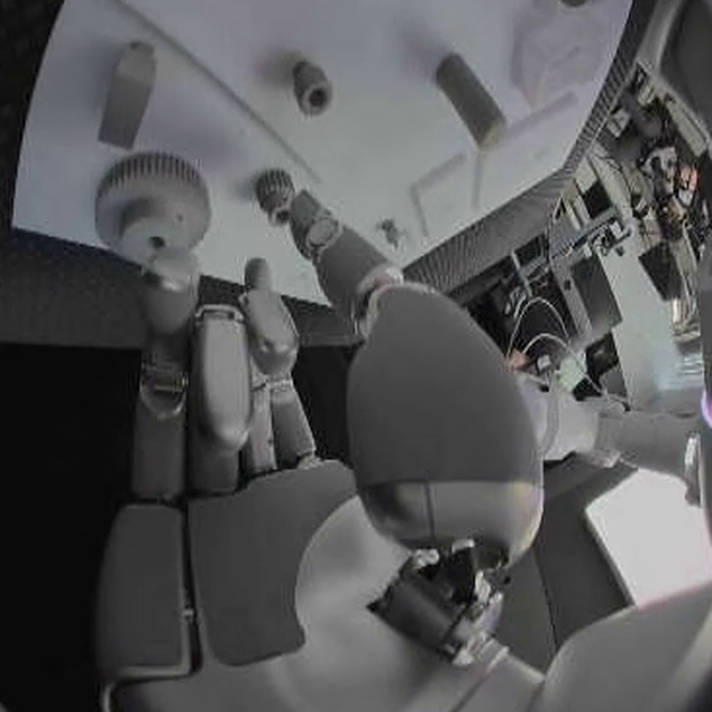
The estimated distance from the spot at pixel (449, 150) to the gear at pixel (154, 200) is 19cm.
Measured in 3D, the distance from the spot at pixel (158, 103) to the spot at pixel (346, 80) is 8cm.
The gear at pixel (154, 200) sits 8cm from the camera.
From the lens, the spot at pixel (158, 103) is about 6cm away.
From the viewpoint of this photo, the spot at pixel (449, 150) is 16cm away.
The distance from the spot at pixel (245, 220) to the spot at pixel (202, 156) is 6cm.
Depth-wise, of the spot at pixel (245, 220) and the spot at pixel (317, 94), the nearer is the spot at pixel (317, 94).
